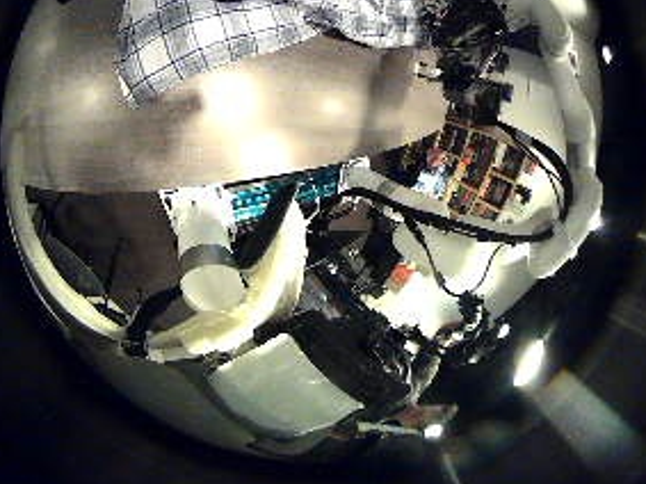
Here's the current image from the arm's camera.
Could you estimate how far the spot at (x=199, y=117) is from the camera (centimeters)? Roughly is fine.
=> About 14 centimeters
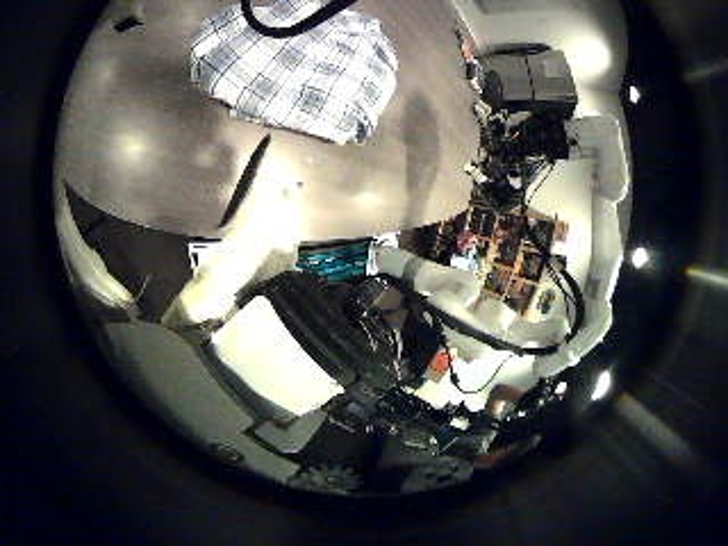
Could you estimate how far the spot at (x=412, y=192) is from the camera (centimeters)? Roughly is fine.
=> About 49 centimeters
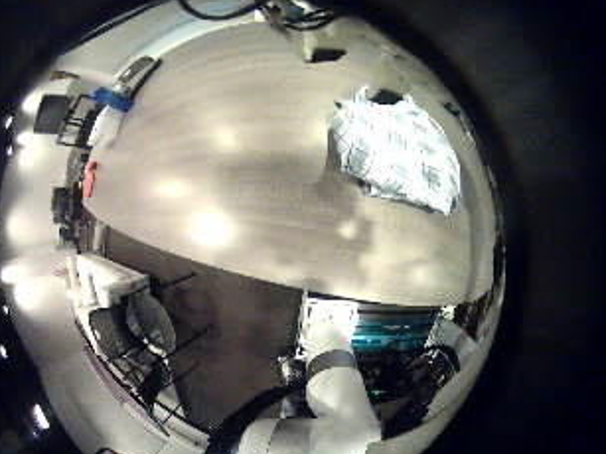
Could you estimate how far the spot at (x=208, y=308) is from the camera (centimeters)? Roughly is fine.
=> About 94 centimeters
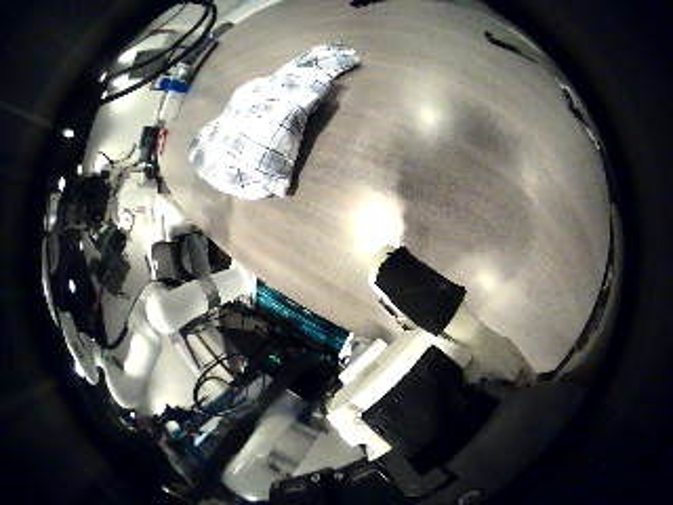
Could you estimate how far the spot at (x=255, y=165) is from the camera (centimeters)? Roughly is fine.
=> About 18 centimeters
